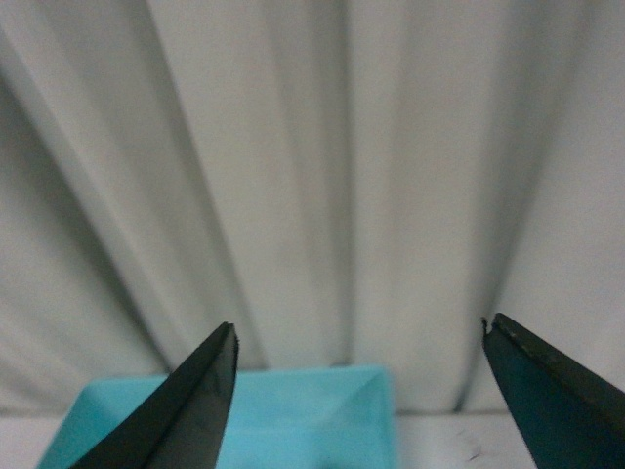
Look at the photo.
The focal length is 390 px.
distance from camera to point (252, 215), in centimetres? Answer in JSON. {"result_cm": 24.3}
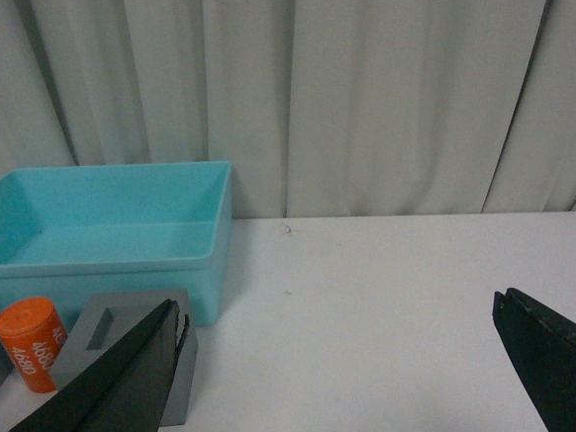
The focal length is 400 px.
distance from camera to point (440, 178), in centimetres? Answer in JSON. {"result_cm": 60.0}
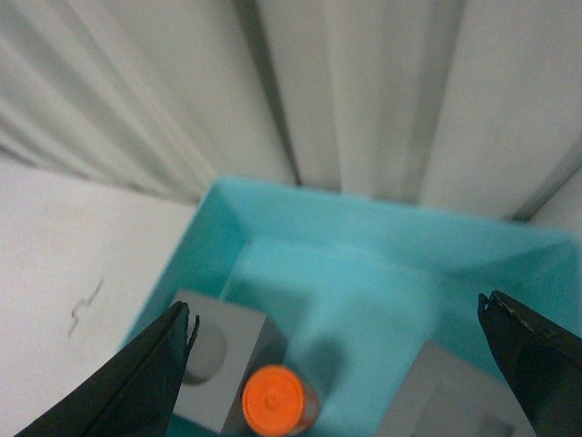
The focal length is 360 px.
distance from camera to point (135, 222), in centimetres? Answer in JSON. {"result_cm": 47.4}
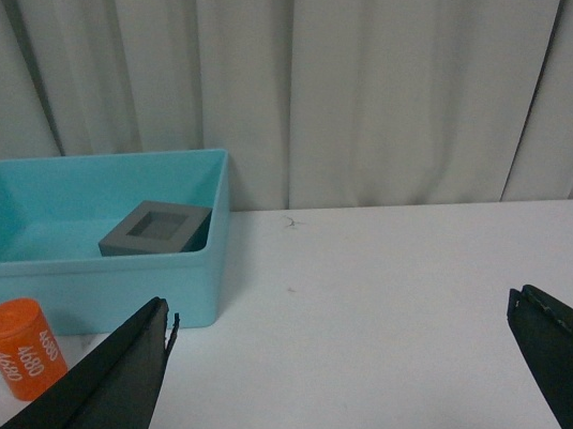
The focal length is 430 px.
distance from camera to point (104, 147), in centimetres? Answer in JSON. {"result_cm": 56.6}
